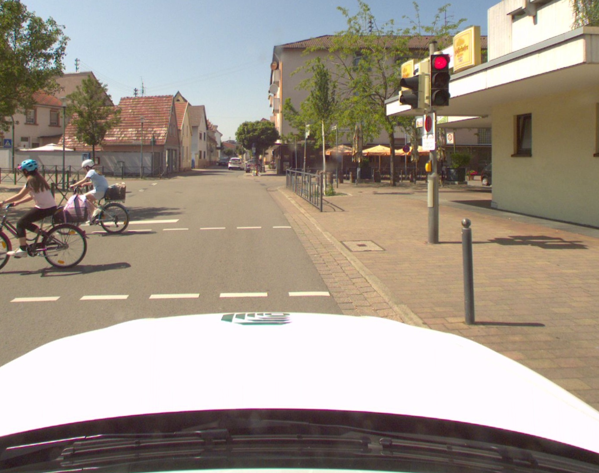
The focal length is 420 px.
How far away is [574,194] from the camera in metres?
9.26

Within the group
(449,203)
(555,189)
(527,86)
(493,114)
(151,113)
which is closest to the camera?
(527,86)

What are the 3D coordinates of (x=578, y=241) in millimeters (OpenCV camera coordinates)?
(4285, 2, 7311)

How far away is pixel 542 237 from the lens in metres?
7.63

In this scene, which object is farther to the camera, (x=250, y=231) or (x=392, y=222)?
(x=392, y=222)

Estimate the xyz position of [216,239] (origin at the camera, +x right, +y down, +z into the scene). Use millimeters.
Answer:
(-1535, 49, 7598)

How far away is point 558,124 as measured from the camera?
9.34 m

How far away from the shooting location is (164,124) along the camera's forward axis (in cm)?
3694

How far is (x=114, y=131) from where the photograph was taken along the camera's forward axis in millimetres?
37406

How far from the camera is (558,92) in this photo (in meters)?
9.22

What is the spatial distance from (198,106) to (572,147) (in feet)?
184

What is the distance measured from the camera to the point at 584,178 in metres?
9.00

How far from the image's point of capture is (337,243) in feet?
24.0

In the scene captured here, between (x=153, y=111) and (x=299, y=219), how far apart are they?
33343mm

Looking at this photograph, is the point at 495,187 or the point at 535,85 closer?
the point at 535,85

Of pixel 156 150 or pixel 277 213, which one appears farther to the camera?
pixel 156 150

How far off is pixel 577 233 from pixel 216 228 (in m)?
6.42

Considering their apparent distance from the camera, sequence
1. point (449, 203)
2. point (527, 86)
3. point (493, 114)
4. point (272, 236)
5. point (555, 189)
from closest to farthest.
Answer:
point (272, 236), point (527, 86), point (555, 189), point (493, 114), point (449, 203)

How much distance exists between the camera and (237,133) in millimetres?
37662

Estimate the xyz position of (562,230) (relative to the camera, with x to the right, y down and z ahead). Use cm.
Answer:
(456, -18, 817)

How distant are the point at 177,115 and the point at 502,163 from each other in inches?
1551

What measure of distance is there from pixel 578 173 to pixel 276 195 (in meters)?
10.7

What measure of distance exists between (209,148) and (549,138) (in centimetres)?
6393
